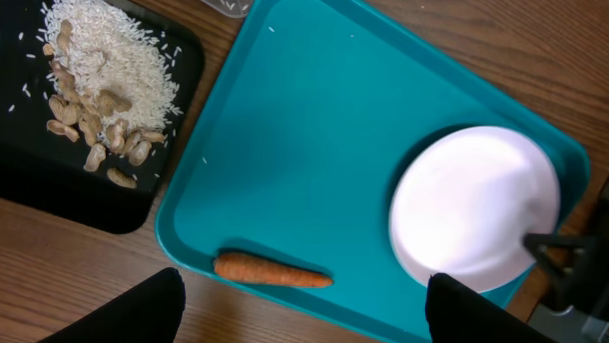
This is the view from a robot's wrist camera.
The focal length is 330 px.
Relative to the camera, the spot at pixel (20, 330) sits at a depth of 34cm.
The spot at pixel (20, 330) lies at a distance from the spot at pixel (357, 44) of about 45cm.
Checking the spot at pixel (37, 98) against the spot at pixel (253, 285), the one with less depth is the spot at pixel (37, 98).
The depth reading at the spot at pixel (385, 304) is 39cm.
